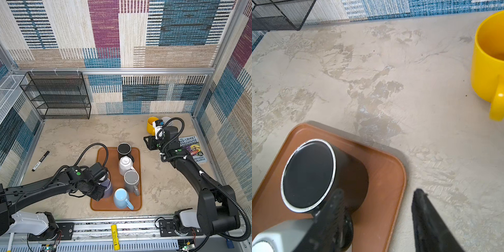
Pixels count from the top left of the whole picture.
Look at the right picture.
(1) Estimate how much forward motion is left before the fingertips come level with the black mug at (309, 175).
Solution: 0.092 meters along the approach axis.
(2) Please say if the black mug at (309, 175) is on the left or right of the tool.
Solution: Left!
